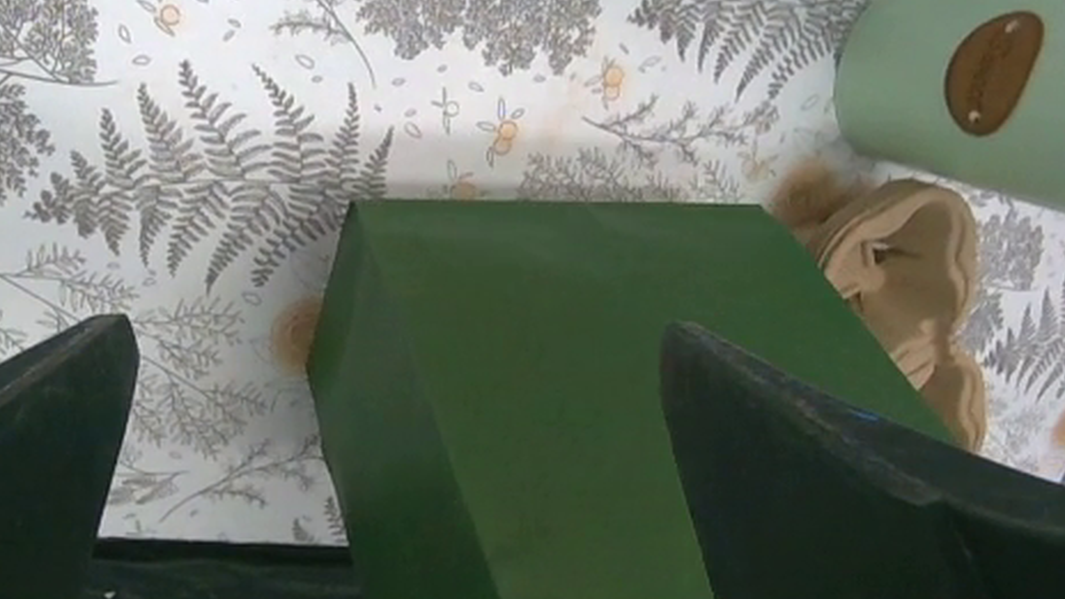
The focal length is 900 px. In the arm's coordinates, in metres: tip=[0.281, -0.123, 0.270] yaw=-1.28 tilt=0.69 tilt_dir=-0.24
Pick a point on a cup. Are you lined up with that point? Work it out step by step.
Cup: pixel (1013, 88)
Where the gripper would land if it went straight down: (166, 114)
Error right in the image ≈ 0.353 m
Error up in the image ≈ 0.009 m
Image right, in the arm's axes = (cos(yaw), sin(yaw)) = (cos(-1.28), sin(-1.28)) = (0.287, -0.958)
Image up, in the arm's axes = (-sin(yaw), cos(yaw)) = (0.958, 0.287)
Move = error right * image right + error up * image up = 0.353 * (0.287, -0.958) + 0.009 * (0.958, 0.287) = (0.110, -0.336) m
Goal = tip + move = (0.281, -0.123) + (0.110, -0.336) = (0.391, -0.459) m
Distance to move = sqrt(0.110^2 + (-0.336)^2) = 0.354 m
Lined up (within 0.02 m)? 0.354 >= 0.02, so no
